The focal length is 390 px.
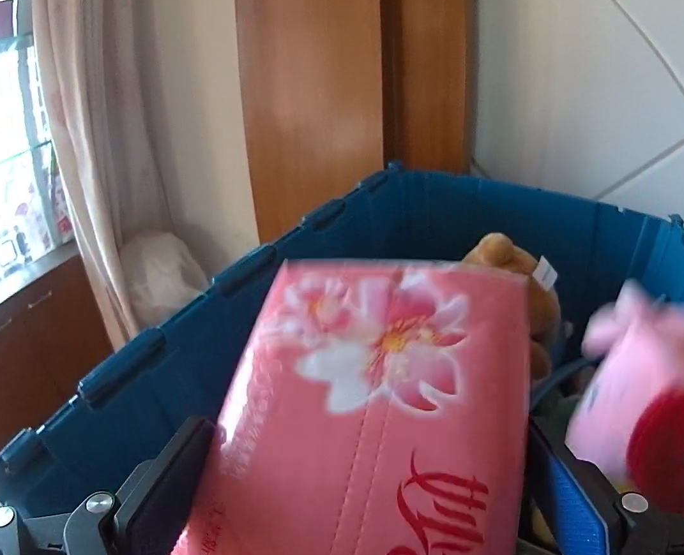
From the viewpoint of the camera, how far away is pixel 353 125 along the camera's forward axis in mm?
613

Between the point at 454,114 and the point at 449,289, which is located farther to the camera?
the point at 454,114

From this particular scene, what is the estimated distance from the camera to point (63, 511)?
14.0cm

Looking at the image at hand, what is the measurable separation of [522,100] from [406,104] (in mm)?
206

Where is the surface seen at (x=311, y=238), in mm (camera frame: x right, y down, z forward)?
(-27, -34, 341)

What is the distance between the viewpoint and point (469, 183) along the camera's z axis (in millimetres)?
497

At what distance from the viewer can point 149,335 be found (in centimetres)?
21.0

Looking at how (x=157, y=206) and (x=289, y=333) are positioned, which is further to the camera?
(x=157, y=206)

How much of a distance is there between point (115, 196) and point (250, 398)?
3.929 ft

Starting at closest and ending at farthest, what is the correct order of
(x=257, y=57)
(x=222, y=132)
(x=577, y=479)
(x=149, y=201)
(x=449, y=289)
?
(x=577, y=479), (x=449, y=289), (x=257, y=57), (x=222, y=132), (x=149, y=201)

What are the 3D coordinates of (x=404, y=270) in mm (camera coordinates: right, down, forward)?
(19, -2, 121)

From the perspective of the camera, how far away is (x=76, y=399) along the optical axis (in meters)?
0.16

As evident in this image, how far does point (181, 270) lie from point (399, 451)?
111.0 cm

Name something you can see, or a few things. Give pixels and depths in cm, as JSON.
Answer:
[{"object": "curtain", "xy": [101, 97], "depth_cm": 88.5}, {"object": "pink tissue pack", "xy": [369, 435], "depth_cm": 9.0}, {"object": "blue bin", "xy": [248, 282], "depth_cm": 28.0}]

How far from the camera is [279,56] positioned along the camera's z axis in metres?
0.61

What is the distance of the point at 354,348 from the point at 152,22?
4.340 feet

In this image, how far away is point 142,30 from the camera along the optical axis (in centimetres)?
94.1

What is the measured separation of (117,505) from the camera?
0.216ft
